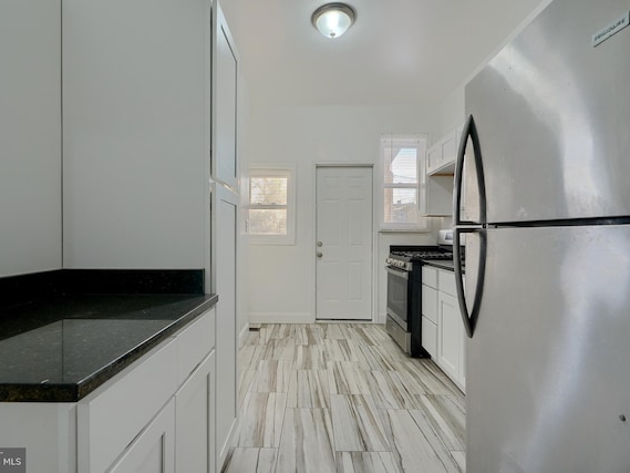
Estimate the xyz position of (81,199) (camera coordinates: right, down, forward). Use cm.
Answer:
(-95, -15, 118)

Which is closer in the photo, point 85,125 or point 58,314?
point 58,314

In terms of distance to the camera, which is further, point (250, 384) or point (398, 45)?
point (398, 45)

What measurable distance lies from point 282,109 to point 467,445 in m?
3.88

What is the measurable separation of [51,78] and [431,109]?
3.97 m

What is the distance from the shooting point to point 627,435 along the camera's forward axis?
2.06ft

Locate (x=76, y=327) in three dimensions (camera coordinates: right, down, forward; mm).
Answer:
(-623, 237, 761)

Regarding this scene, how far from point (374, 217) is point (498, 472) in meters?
3.21

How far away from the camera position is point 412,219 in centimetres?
401

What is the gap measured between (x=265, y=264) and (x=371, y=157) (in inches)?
78.7

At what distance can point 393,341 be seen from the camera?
11.0 ft

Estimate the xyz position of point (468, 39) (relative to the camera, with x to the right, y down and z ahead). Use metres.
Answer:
(1.34, -1.73, 2.69)

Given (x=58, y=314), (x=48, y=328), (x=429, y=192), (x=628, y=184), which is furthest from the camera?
(x=429, y=192)

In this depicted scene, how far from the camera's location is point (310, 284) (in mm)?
3987

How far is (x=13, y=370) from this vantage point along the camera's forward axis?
1.68ft

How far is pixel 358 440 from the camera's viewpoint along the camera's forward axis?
1723 mm

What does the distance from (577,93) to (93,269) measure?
1.66 metres

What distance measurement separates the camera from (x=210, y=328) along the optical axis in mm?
1190

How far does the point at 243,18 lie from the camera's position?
7.88 ft

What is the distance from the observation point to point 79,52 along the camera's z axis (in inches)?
46.0

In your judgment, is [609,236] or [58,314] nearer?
[609,236]

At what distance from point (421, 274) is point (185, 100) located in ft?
8.15

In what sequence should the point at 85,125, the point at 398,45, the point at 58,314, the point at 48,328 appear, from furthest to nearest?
the point at 398,45, the point at 85,125, the point at 58,314, the point at 48,328
